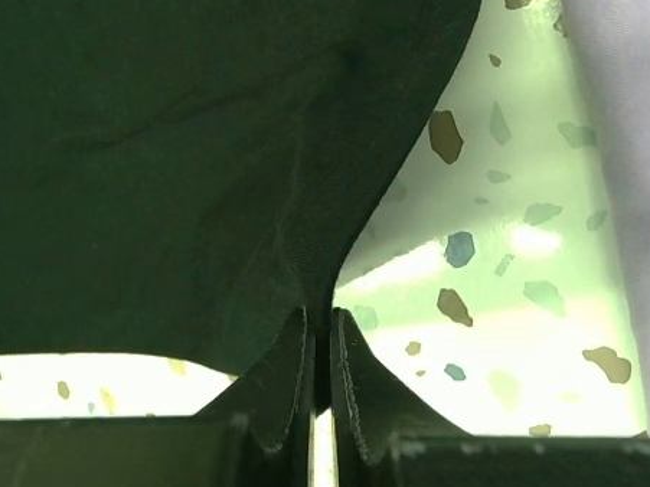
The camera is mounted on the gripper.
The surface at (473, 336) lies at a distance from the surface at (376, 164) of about 88mm.
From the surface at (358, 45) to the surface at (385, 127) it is 32mm.
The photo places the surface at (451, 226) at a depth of 226mm.
